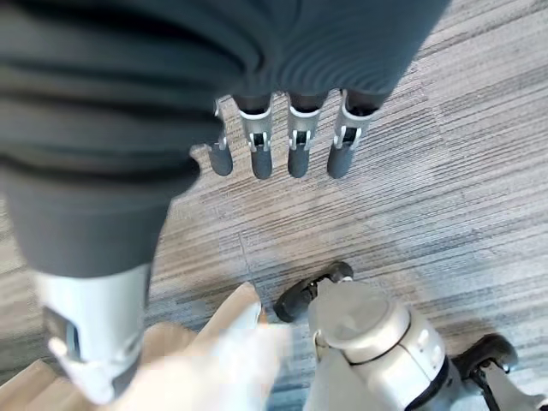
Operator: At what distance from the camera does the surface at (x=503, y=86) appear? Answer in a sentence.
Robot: Measured from the camera, the surface at (x=503, y=86) is 17.4 in away.
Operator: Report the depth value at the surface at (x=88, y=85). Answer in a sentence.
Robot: The range from the camera to the surface at (x=88, y=85) is 1.8 in.
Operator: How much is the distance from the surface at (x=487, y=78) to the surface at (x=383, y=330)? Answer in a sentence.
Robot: distance from the surface at (x=487, y=78) to the surface at (x=383, y=330) is roughly 19.3 in
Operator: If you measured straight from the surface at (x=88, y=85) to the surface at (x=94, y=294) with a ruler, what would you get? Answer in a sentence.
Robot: As the crow flies, the surface at (x=88, y=85) to the surface at (x=94, y=294) is 1.8 in.
